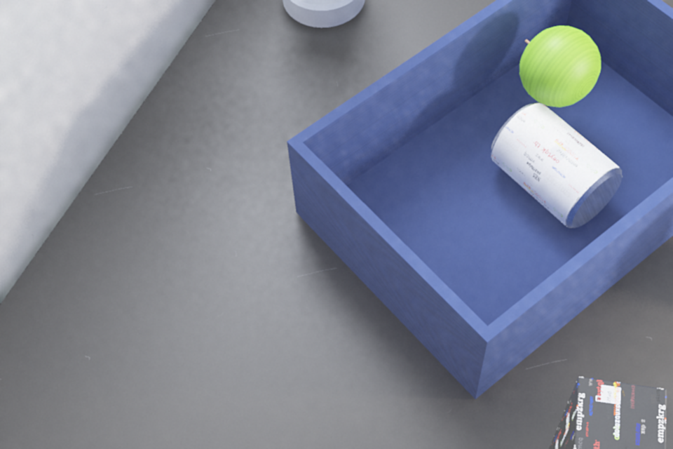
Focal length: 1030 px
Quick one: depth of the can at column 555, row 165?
Somewhere near 96.4 cm.
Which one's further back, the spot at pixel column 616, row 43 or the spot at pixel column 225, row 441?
The spot at pixel column 616, row 43, I'd say.
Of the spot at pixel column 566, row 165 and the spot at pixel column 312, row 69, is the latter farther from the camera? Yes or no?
Yes.
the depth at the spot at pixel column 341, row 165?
Looks like 100.5 cm.
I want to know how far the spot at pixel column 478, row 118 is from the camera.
Somewhere near 108.1 cm.
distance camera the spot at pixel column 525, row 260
About 99.0 cm.
